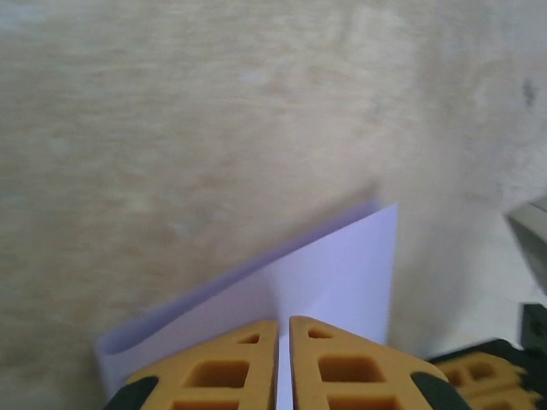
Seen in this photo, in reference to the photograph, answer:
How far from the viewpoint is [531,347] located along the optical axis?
5.90 inches

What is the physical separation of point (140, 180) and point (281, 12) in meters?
0.052

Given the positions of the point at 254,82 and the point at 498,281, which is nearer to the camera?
the point at 254,82

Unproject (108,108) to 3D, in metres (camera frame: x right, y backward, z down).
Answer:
(-0.028, -0.062, -0.017)

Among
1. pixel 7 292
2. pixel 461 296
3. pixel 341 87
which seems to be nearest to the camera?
pixel 7 292

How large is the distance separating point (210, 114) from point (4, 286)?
1.85 inches

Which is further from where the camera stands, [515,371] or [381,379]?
[515,371]

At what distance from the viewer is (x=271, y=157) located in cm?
8.9

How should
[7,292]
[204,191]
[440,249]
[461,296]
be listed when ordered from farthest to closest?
1. [461,296]
2. [440,249]
3. [204,191]
4. [7,292]

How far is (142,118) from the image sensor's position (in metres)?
0.066

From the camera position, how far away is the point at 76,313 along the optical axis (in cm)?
6.4

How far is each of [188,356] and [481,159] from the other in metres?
0.189

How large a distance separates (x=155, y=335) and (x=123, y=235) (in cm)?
2.3

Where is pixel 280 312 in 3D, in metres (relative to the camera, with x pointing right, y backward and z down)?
(0.002, -0.100, 0.030)

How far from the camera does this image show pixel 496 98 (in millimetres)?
197

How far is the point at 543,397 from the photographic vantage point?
0.125 metres

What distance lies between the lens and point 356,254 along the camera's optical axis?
12.2cm

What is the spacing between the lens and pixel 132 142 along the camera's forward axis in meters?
0.065

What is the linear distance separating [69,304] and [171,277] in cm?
1.9

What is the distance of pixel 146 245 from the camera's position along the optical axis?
0.232 ft

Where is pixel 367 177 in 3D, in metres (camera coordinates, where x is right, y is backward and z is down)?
(0.032, -0.120, -0.009)

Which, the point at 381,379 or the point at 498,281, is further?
the point at 498,281

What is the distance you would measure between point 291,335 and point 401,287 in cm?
8.5
